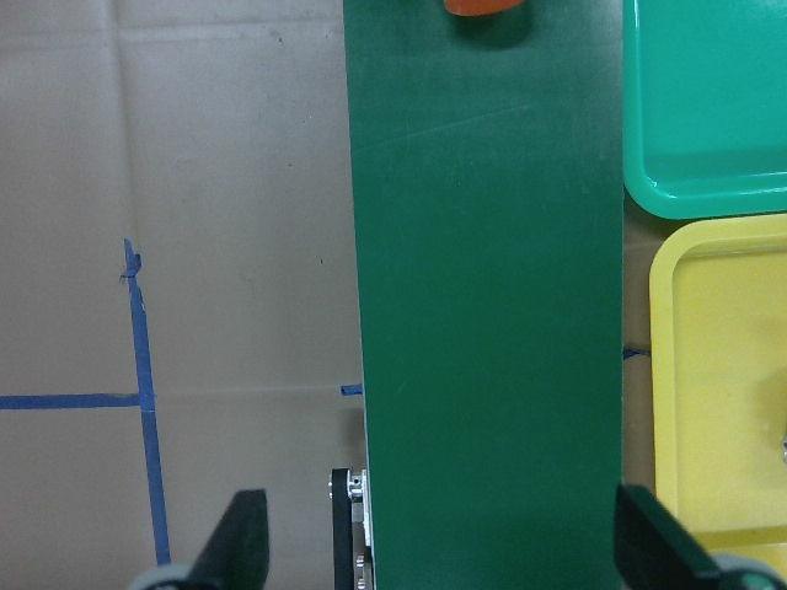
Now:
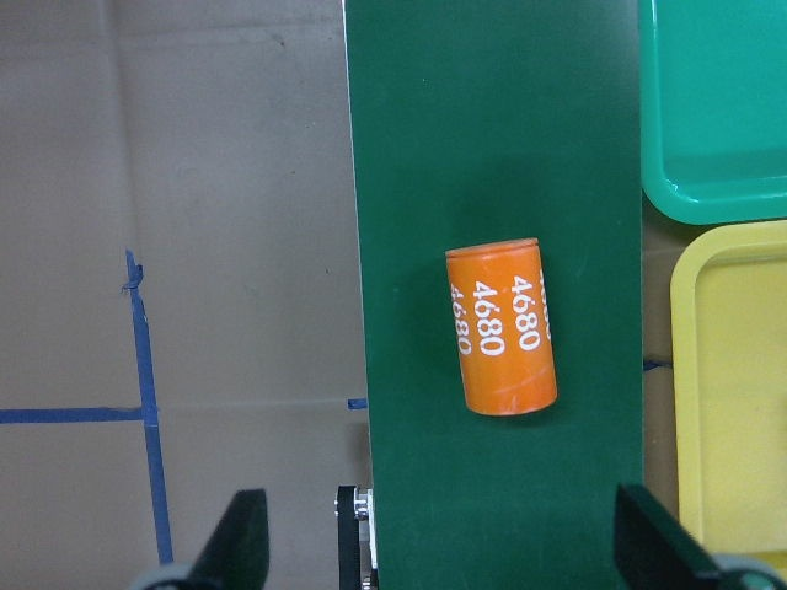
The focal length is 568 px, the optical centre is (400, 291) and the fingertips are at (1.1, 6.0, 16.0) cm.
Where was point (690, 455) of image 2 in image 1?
[667, 439]
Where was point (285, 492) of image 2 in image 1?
[281, 477]
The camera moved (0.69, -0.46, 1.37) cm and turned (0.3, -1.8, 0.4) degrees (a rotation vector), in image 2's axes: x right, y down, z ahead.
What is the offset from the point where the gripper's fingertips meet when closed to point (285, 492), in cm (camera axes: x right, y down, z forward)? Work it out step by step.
Same point in image 1: (281, 477)
Lens distortion: small, but the point shifts too little to triangulate reliably
Estimated depth ~ 39.6 cm
Right of the camera = (x - centre x) * depth / focal length = (285 - 400) * 39.6 / 568 = -8.0 cm
Down from the camera = (y - centre y) * depth / focal length = (492 - 291) * 39.6 / 568 = 14.0 cm
Offset = (right, down, depth) - fingertips = (-8.0, 14.0, 39.6) - (1.1, 6.0, 16.0) = (-9.1, 8.0, 23.6) cm
Is that point where the fingertips would close? no
